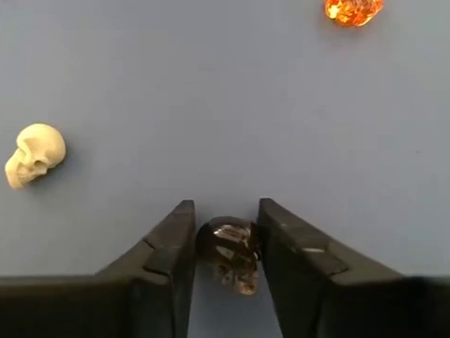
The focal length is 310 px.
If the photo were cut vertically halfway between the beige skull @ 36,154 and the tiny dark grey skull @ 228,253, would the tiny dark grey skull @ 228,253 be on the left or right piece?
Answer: Right
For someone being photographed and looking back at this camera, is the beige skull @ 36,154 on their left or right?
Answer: Right
